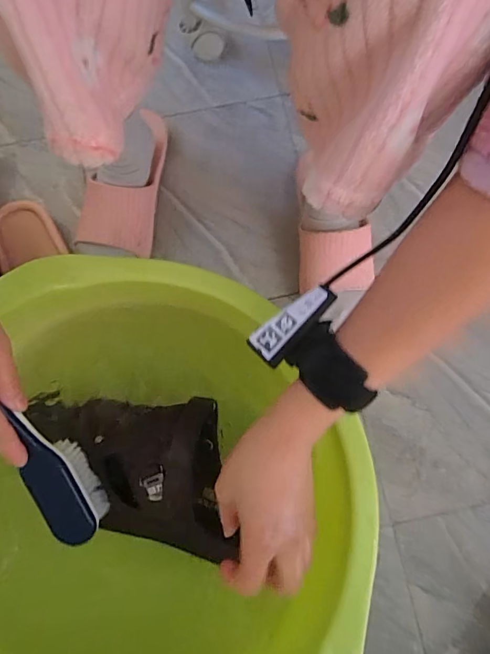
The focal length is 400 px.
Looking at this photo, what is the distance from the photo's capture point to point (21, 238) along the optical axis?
1.763 ft

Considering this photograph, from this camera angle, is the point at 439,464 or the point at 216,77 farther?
the point at 216,77

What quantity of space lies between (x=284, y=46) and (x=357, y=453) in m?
0.59

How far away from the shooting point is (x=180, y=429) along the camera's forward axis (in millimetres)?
355

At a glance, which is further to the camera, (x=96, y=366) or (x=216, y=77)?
(x=216, y=77)

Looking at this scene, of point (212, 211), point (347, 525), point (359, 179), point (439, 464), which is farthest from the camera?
point (212, 211)

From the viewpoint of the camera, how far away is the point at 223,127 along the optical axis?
59.6 centimetres

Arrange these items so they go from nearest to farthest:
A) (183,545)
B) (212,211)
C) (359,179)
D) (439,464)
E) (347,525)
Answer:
(359,179) < (347,525) < (183,545) < (439,464) < (212,211)

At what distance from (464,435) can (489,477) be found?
5.5cm

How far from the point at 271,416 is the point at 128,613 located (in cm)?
24.6

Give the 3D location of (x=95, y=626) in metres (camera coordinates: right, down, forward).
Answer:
(-0.131, 0.261, 0.351)

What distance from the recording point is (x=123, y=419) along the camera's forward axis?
382 mm

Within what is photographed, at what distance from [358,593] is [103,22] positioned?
0.41m

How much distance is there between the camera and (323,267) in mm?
475

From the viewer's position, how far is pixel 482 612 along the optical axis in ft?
1.53

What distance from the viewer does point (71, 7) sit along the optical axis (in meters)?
0.21

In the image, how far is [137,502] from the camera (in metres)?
0.35

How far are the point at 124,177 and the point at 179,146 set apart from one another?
12.0 centimetres

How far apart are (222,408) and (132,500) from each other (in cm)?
11.3

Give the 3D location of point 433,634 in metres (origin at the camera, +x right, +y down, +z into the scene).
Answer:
(0.216, 0.353, 0.462)

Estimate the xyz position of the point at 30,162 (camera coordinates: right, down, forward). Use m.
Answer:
(-0.312, -0.239, 0.585)

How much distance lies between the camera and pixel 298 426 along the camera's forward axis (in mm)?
267

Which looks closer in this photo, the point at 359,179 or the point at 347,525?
the point at 359,179
